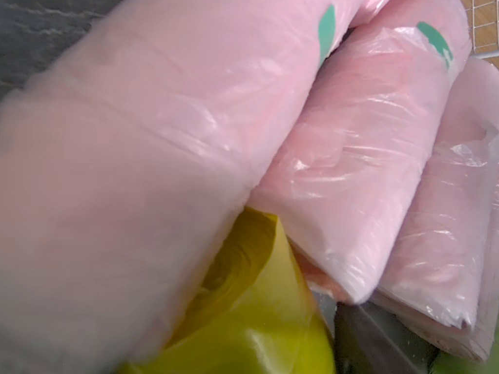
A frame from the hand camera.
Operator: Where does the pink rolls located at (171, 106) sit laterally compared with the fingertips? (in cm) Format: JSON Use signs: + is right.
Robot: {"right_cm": -1.2}
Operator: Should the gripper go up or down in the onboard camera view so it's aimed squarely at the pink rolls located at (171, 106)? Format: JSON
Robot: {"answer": "up"}
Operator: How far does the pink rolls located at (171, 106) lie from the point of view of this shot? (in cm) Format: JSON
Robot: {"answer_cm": 6.3}
